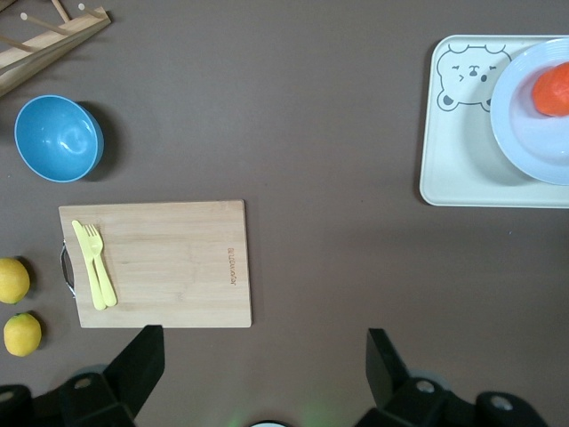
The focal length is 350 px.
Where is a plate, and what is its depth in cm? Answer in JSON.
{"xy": [532, 138], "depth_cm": 55.6}
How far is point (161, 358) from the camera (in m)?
0.149
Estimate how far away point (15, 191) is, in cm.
61.3
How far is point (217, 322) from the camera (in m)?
0.638
